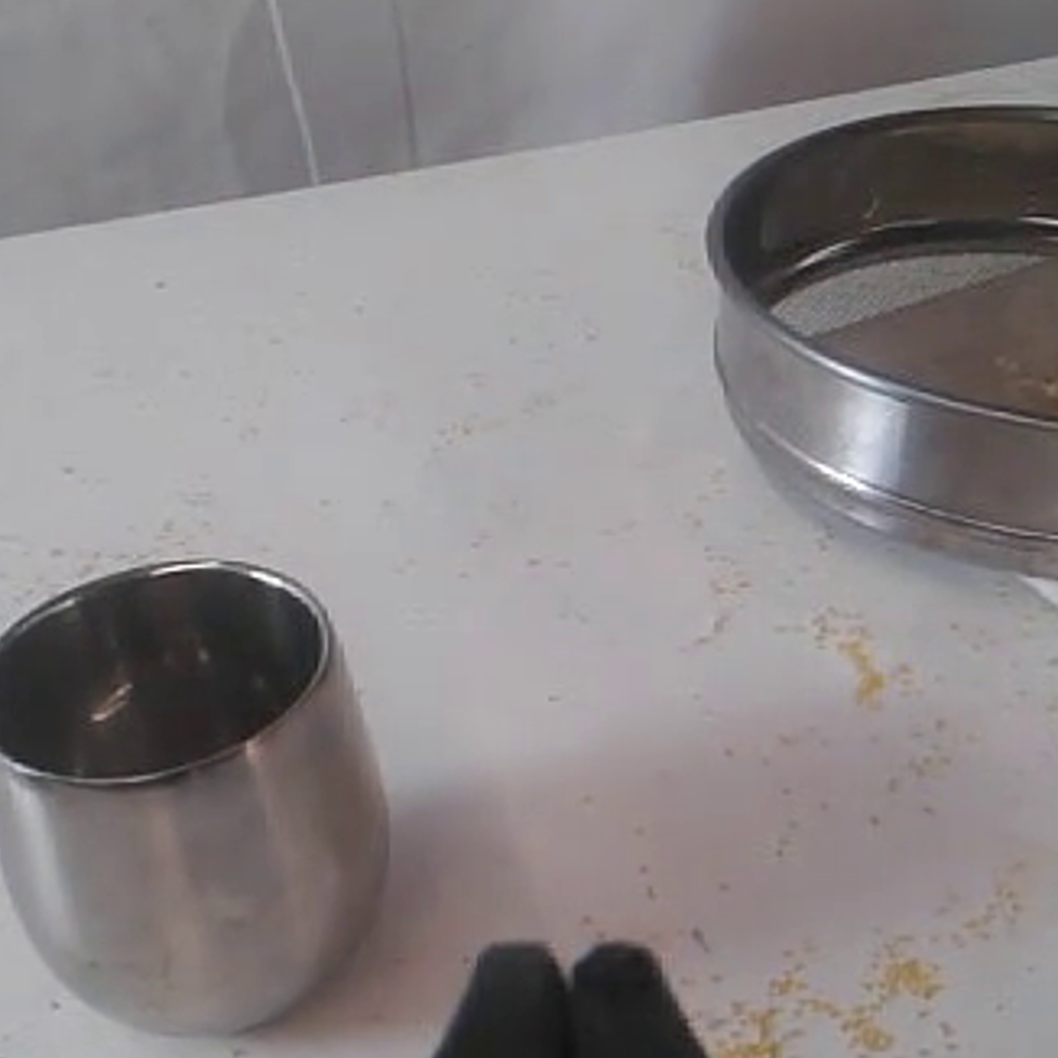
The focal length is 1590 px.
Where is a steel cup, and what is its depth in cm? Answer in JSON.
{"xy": [176, 790], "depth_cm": 26.3}
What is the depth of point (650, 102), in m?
0.758
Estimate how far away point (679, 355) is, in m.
0.538
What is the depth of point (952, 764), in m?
0.362
